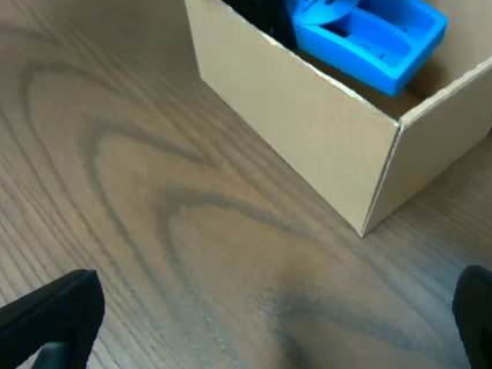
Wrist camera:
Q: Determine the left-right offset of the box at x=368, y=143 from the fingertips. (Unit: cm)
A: 4.4 cm to the right
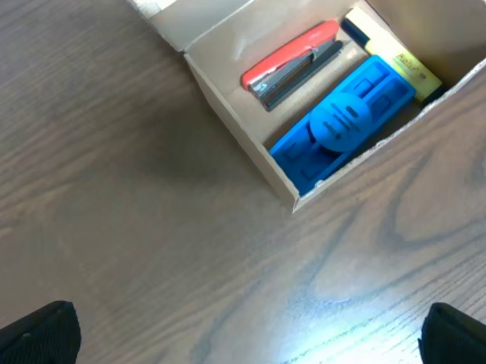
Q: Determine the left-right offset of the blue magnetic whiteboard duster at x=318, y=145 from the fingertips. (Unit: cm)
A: 6.2 cm to the right
